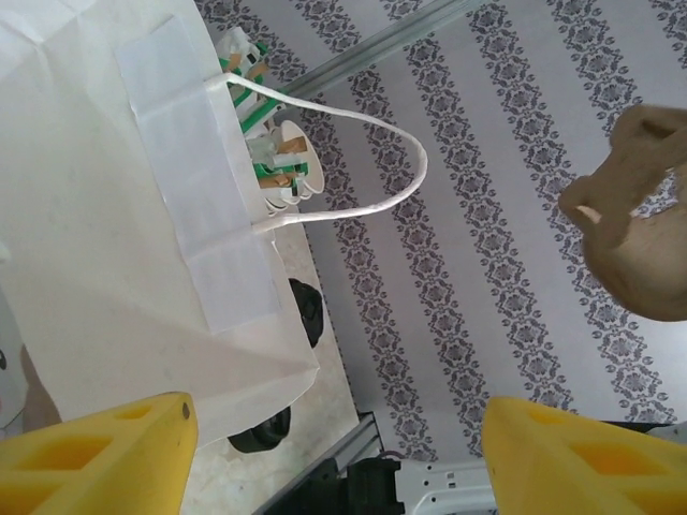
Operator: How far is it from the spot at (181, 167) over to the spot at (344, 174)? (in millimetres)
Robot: about 740 millimetres
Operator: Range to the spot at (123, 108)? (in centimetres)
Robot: about 21.2 centimetres
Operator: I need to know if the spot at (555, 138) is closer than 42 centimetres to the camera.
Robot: no
